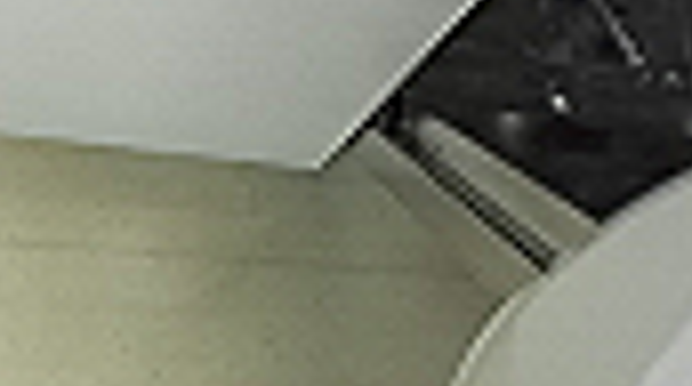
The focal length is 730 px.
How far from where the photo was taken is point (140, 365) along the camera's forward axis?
845mm

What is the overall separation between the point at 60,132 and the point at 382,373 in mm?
500

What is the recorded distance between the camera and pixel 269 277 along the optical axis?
93.9cm

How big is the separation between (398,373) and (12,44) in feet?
2.00

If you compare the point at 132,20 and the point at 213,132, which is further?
the point at 213,132

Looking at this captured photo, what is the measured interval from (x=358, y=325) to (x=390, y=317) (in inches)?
1.90

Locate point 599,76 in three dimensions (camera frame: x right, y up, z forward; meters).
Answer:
(0.343, 0.157, 1.042)

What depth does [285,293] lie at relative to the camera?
3.081 feet

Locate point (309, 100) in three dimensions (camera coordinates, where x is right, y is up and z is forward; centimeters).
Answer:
(-3.8, 9.4, 75.3)

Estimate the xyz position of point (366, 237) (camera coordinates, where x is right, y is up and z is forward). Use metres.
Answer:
(0.026, -0.062, 1.007)

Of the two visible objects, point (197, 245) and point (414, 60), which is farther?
point (197, 245)

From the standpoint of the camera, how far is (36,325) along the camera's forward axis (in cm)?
81.8

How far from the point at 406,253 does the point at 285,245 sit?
0.571 feet

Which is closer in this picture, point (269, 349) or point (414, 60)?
point (414, 60)

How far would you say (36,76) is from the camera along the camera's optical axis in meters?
0.71

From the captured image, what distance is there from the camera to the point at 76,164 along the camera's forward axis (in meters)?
0.90

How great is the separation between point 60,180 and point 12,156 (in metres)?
0.06

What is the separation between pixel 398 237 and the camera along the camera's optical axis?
1026 millimetres

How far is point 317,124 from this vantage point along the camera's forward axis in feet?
2.61

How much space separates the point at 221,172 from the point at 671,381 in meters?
0.79

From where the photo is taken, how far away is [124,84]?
0.73m
